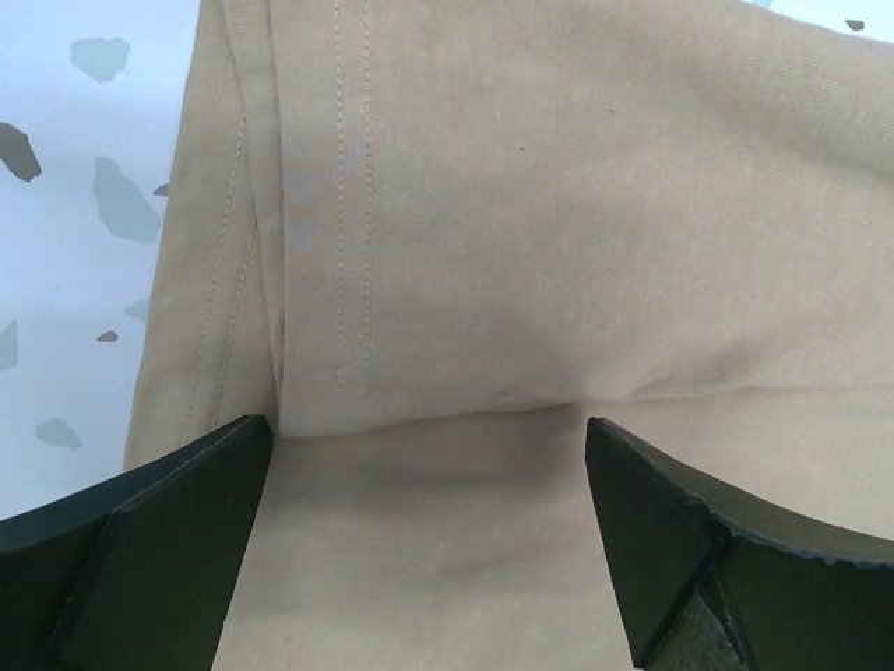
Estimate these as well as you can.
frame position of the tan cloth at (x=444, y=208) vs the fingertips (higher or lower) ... Higher.
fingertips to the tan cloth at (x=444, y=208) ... 6 cm.
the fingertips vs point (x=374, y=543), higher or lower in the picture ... Higher.
